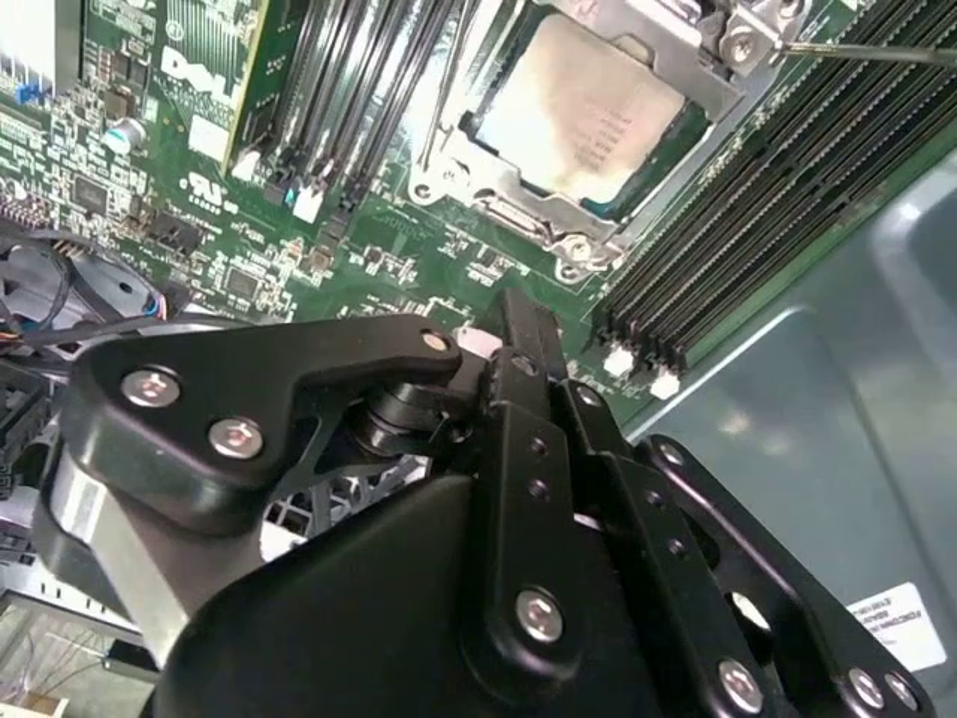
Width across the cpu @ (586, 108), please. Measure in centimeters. Roughly 4.4 cm.
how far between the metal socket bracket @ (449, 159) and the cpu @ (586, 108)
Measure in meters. 0.043 m or so.
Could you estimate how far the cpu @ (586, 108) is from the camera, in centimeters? 16.1 cm or so.
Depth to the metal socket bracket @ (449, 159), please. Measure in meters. 0.177 m.
